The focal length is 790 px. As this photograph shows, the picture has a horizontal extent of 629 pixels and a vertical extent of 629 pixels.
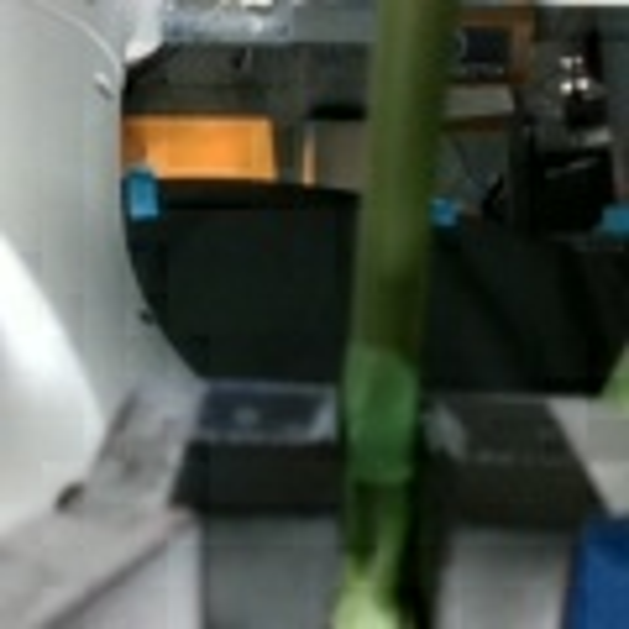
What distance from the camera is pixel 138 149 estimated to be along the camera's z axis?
2147 millimetres

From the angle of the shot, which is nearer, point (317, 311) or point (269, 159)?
point (317, 311)

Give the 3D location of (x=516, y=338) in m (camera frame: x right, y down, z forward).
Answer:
(0.227, -0.002, 1.023)

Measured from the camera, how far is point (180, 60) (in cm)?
196.9

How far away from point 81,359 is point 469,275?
802mm

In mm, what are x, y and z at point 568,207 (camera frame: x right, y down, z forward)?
(442, -256, 1543)

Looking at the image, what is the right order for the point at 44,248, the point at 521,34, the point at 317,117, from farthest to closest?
the point at 317,117
the point at 521,34
the point at 44,248

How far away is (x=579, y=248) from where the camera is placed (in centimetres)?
110.4

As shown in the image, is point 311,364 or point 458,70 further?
point 458,70

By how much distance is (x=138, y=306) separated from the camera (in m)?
0.326

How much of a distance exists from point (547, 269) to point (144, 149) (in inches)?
55.42

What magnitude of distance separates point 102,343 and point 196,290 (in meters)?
0.759

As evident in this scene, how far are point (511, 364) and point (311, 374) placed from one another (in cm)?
25.5

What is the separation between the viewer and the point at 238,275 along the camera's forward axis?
3.473ft

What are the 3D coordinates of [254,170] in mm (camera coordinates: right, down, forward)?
(-234, -463, 2173)

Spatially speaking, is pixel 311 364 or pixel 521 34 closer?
pixel 311 364

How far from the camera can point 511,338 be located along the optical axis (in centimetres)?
101.6

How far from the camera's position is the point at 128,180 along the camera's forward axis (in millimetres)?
1083

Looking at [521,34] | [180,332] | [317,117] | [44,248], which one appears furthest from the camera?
[317,117]

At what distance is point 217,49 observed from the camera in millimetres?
1943

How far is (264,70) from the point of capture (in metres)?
1.989

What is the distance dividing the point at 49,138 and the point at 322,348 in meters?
0.757

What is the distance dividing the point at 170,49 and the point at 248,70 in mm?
417
